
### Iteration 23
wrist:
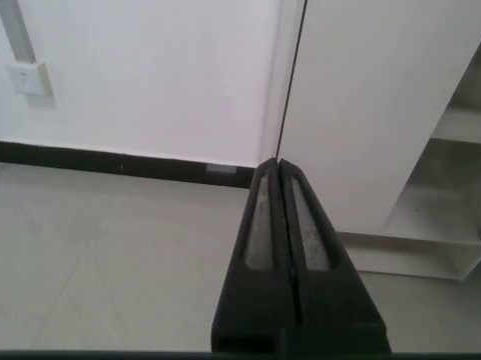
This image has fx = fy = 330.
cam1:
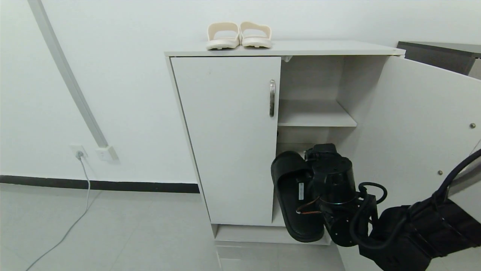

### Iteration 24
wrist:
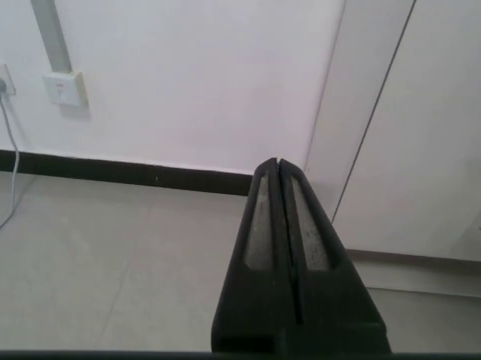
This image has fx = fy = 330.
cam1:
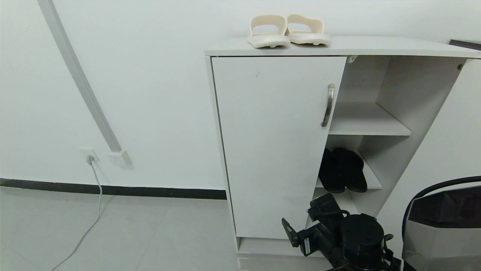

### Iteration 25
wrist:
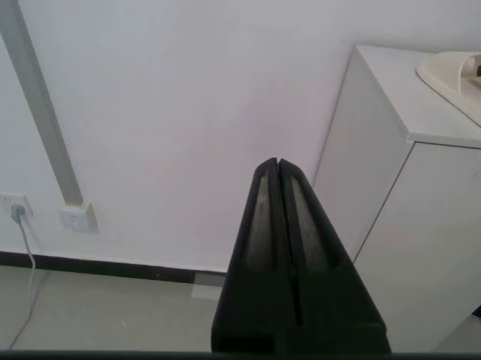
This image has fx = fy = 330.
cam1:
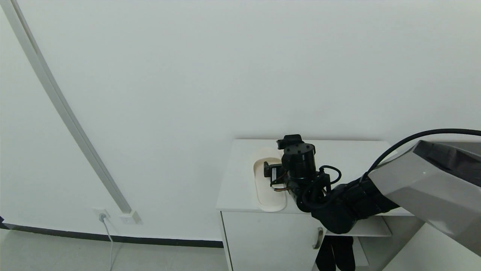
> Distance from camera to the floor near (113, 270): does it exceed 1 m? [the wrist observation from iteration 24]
no
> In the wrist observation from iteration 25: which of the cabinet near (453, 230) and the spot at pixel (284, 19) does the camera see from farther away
the spot at pixel (284, 19)
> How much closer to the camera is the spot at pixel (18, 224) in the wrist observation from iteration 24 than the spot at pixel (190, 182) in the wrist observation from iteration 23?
0.126 m
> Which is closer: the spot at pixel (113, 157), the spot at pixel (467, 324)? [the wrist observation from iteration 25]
the spot at pixel (113, 157)
